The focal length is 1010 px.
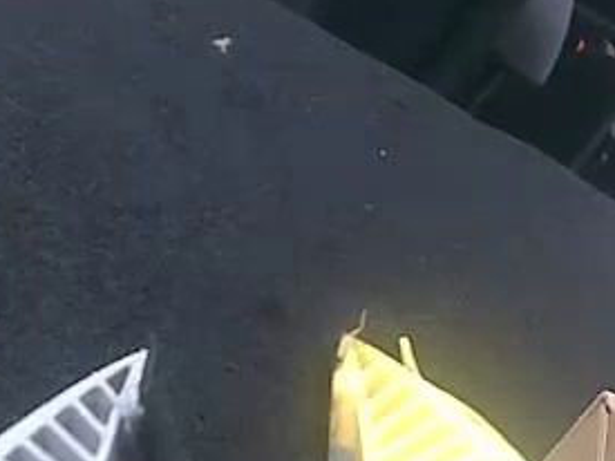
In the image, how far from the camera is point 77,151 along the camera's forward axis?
0.310 meters

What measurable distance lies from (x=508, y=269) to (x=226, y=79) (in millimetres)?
123

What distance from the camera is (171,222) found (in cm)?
30.6

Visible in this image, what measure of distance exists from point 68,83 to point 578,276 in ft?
0.646

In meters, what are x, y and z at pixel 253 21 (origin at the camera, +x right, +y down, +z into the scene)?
(-0.022, -0.085, 0.411)

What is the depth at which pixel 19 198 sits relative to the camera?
11.22 inches

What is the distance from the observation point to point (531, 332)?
346 millimetres

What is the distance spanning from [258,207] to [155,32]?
0.090 meters

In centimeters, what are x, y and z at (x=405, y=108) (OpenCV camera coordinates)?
(4.0, -5.0, 41.4)

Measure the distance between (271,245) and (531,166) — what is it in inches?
5.99

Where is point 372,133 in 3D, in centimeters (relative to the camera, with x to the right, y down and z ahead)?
(2.5, -3.7, 39.0)

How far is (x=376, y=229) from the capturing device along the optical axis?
349 mm

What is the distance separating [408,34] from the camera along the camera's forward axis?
581 mm

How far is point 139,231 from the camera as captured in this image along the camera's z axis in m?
0.297

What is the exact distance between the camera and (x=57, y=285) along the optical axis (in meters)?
0.269

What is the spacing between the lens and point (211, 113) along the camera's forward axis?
1.161ft

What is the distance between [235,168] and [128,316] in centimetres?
8.3

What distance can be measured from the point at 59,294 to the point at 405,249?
0.420ft
